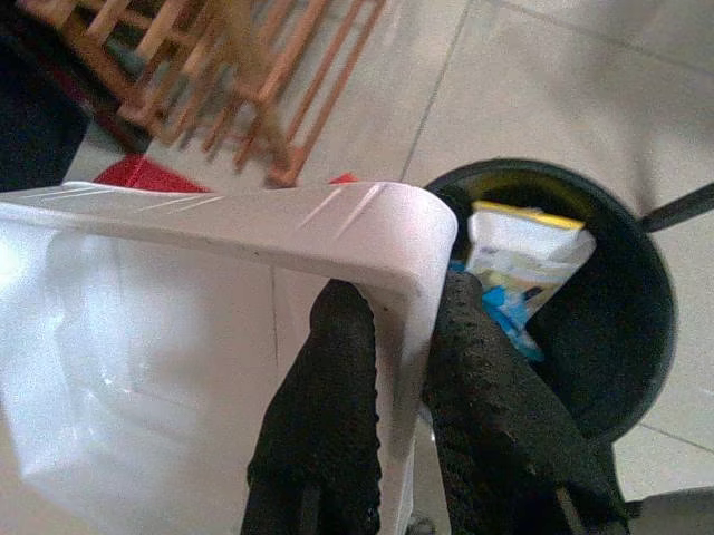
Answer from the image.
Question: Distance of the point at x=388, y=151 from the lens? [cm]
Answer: 62.1 cm

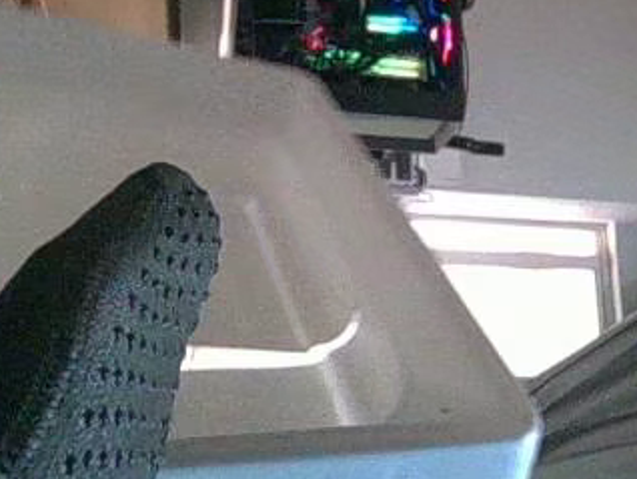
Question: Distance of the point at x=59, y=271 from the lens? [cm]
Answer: 7.4 cm

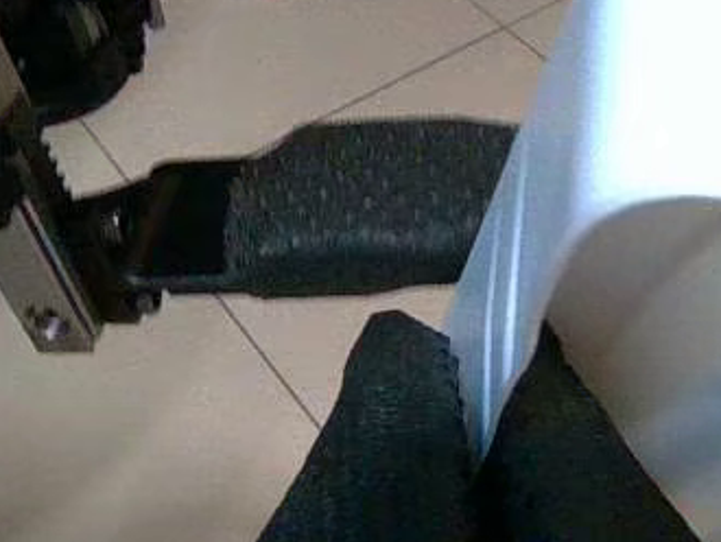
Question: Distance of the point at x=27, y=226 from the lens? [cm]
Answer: 11.6 cm

